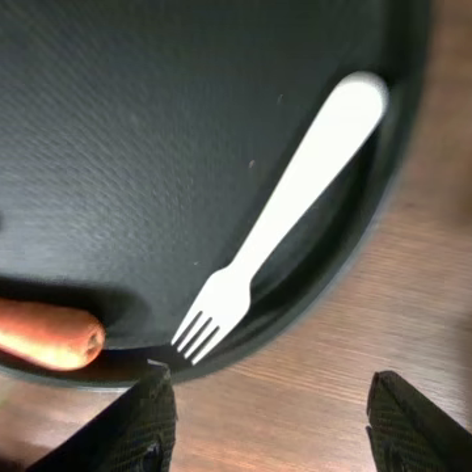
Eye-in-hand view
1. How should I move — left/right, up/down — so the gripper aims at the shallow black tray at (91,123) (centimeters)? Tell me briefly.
Roughly 8.7cm to the left and 3.6cm up.
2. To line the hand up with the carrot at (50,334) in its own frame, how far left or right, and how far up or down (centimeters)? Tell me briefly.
You'd move 11.4cm to the left and 6.5cm down.
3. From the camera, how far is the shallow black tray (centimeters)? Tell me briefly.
Around 20.1cm.
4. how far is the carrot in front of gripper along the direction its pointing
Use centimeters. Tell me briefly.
10.2cm.
